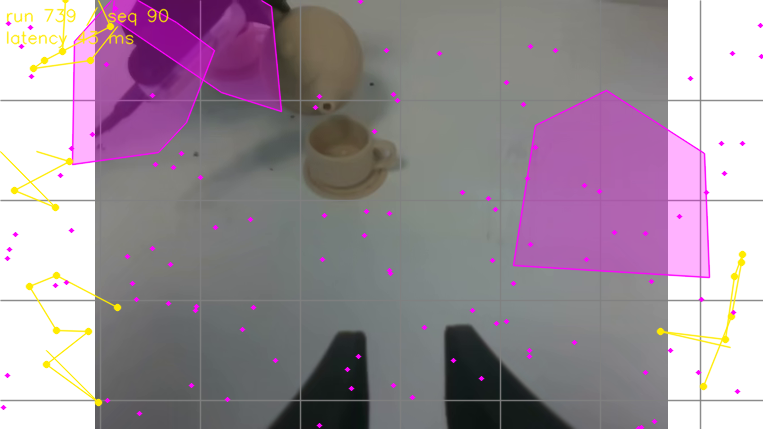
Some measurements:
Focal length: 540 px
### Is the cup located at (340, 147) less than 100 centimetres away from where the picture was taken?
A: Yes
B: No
A: Yes

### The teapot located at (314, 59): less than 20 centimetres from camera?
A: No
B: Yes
A: No

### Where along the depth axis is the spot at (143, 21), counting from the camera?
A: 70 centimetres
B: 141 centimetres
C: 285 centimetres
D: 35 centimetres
D: 35 centimetres

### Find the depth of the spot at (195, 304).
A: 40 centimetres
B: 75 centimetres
A: 40 centimetres

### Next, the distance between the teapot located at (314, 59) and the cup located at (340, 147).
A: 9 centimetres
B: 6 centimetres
A: 9 centimetres

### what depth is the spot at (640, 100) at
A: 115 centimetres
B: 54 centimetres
B: 54 centimetres

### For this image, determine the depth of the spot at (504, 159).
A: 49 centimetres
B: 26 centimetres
A: 49 centimetres

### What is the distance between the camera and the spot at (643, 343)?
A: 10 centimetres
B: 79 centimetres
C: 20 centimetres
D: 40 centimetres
A: 10 centimetres

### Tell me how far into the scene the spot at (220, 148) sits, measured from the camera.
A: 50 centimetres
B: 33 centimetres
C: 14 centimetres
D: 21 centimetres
A: 50 centimetres

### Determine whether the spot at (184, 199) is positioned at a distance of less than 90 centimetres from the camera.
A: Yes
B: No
A: Yes

